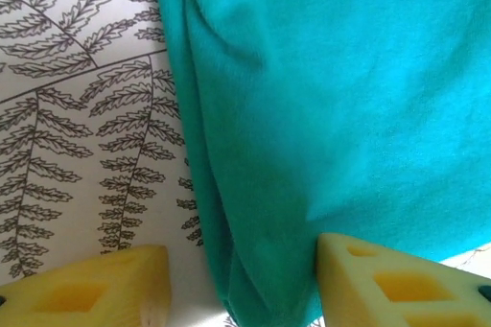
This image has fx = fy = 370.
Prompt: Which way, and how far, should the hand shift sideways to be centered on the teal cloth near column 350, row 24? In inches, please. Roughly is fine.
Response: Right 1 inch.

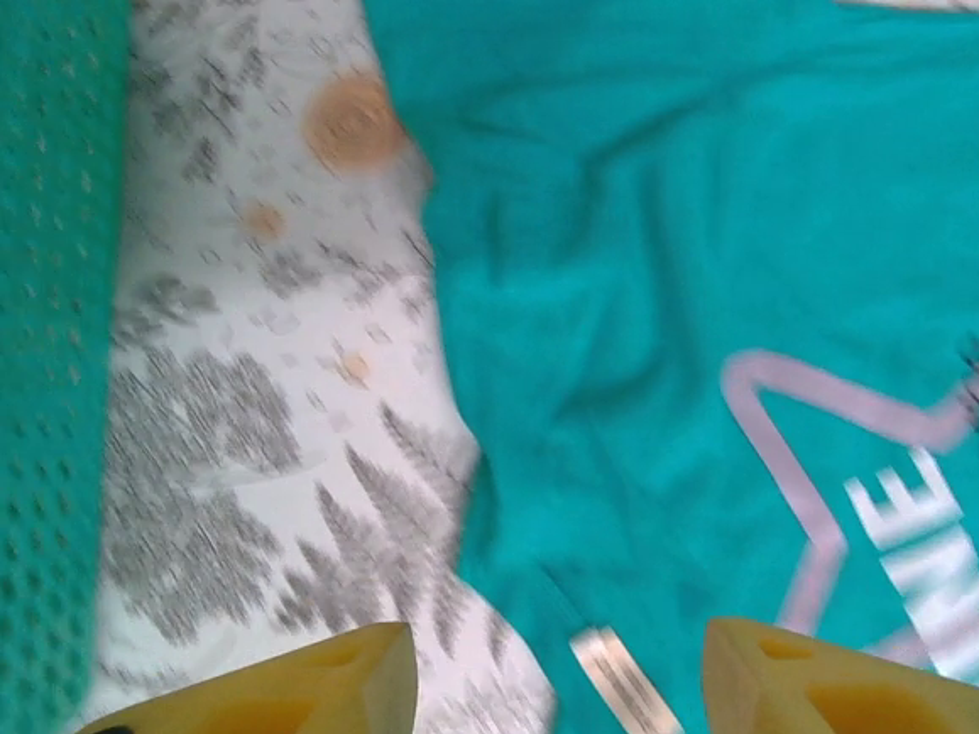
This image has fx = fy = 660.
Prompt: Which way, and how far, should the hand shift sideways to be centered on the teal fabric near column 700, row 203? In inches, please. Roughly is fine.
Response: Right 2 inches.

